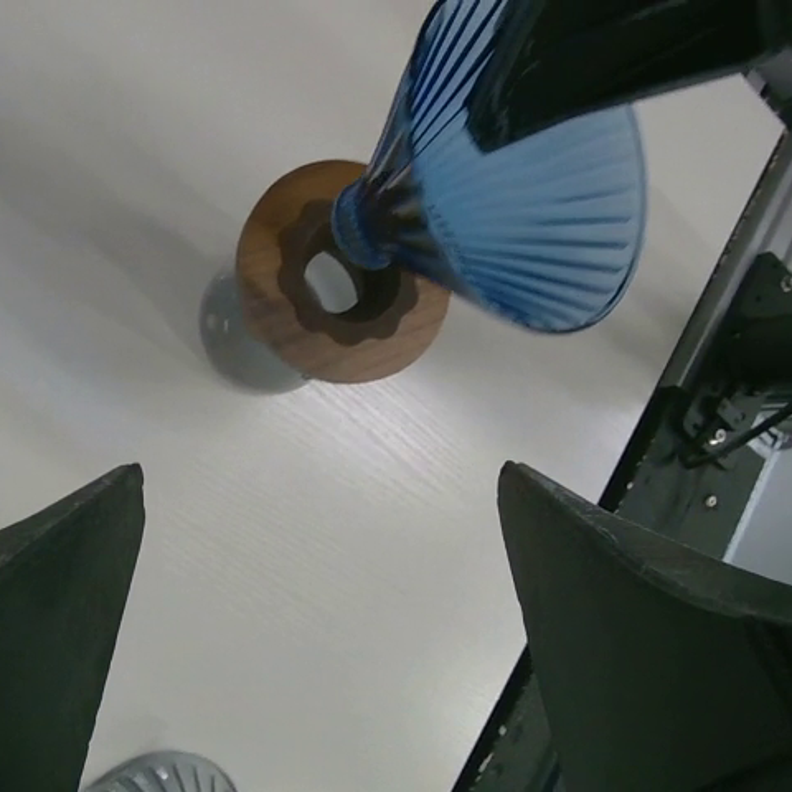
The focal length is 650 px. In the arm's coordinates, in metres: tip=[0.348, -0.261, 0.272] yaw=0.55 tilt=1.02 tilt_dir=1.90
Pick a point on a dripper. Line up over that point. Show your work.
Dripper: pixel (537, 216)
Where the gripper would land: (182, 471)
Gap right in the picture ≈ 0.085 m
Gap up in the picture ≈ 0.083 m
Picture right, in the arm's axes = (cos(yaw), sin(yaw)) = (cos(0.55), sin(0.55)) = (0.853, 0.523)
Picture up, in the arm's axes = (-sin(yaw), cos(yaw)) = (-0.523, 0.853)
Move = gap right × picture right + gap up × picture up = 0.085 × (0.853, 0.523) + 0.083 × (-0.523, 0.853) = (0.029, 0.115) m
Goal = tip + move = (0.348, -0.261) + (0.029, 0.115) = (0.377, -0.146) m
Length of the move = √(0.029² + 0.115²) = 0.119 m
Lined up already (within 0.02 m)? 0.119 ≥ 0.02, so no
